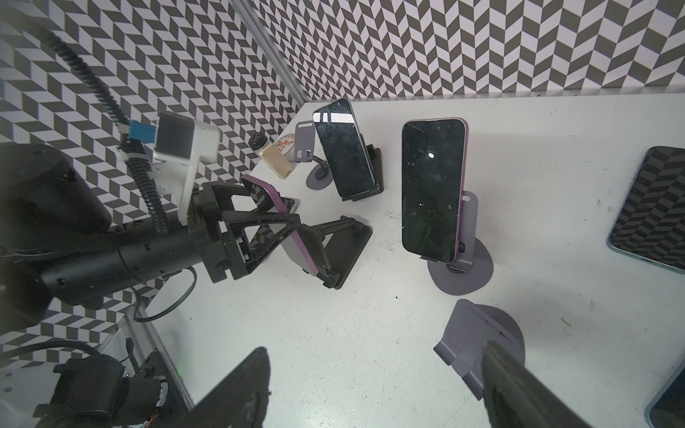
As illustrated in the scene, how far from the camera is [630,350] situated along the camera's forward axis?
0.749ft

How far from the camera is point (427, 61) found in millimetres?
495

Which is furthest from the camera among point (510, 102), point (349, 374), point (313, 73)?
point (313, 73)

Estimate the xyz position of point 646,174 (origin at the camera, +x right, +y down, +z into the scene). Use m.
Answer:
(0.343, -0.059, 0.289)

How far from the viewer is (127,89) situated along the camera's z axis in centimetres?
50.1

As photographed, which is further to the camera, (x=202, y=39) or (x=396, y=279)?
(x=202, y=39)

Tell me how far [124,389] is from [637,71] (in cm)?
88.5

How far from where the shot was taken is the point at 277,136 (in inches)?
30.56

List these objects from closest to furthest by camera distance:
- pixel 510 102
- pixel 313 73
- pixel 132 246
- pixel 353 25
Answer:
1. pixel 132 246
2. pixel 510 102
3. pixel 353 25
4. pixel 313 73

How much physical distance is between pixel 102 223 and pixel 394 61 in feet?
1.827

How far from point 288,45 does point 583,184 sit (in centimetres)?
72.1

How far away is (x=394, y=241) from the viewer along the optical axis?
0.391 m

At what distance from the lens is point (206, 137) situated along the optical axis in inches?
8.49

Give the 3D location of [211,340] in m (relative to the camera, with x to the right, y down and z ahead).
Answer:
(-0.282, 0.203, 0.445)

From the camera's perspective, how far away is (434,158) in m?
0.246

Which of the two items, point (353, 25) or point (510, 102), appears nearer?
point (510, 102)

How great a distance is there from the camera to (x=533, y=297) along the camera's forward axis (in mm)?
281

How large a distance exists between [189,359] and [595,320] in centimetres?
61.8

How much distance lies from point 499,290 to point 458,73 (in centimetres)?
40.5

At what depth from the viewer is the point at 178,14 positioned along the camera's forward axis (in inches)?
21.00

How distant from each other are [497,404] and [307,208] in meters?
0.476

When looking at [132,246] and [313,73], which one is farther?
[313,73]

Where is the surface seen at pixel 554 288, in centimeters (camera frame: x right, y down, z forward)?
(22.0, 6.8, 27.7)
